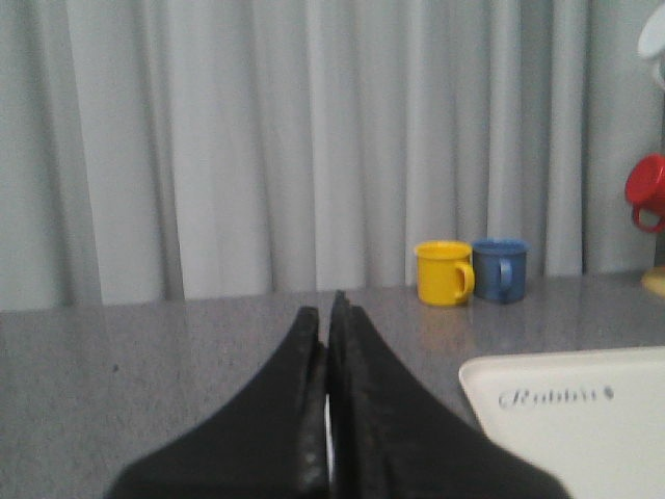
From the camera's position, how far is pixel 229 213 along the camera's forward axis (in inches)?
28.93

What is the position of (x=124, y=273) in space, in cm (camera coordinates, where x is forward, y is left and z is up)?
(74.5, 30.4, -6.9)

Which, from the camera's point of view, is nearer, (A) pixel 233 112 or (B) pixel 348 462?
(B) pixel 348 462

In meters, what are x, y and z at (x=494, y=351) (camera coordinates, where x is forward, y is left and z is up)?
(0.530, -0.167, -0.130)

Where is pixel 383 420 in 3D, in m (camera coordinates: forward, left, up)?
(0.071, -0.007, -0.027)

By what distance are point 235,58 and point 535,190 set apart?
0.469 metres

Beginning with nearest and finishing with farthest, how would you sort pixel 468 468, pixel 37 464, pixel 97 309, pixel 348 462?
pixel 468 468 → pixel 348 462 → pixel 37 464 → pixel 97 309

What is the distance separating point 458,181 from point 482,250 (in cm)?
11.0

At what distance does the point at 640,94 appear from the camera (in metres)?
0.721

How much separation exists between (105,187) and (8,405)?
32.5cm

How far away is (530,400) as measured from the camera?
42.9 centimetres

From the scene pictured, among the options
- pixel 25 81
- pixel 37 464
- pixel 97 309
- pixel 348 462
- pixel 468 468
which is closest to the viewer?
pixel 468 468

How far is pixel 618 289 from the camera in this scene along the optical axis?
688mm

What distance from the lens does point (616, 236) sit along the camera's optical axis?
0.761 m

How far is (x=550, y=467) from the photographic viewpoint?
34.7 centimetres

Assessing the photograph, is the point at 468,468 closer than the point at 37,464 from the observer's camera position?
Yes

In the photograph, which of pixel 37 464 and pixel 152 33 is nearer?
pixel 37 464

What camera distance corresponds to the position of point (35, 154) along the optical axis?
0.707 m

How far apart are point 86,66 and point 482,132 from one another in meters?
0.551

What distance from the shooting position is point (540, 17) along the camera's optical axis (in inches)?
28.11

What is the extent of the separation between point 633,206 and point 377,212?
1.101ft

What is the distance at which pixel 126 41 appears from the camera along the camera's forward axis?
68.7 cm

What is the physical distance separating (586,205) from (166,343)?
24.28 inches
